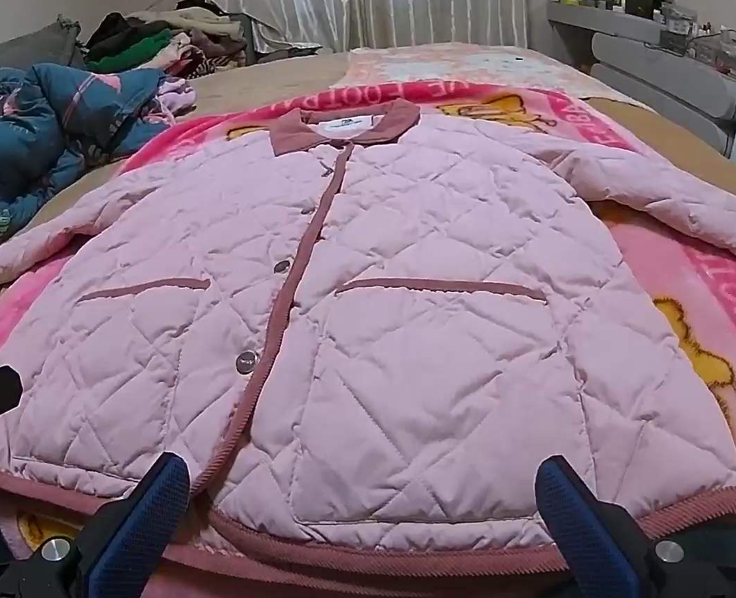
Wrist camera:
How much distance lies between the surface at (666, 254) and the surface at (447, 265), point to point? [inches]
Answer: Approximately 9.4 inches.
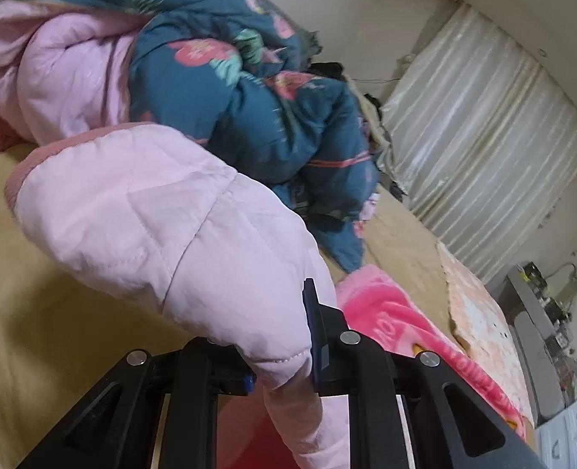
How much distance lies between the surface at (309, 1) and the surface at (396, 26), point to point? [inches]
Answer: Approximately 50.7 inches.
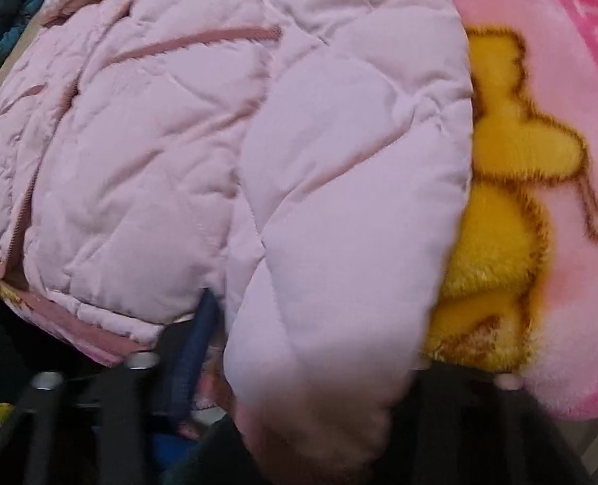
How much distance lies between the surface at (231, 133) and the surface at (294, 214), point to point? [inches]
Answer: Approximately 2.1 inches.
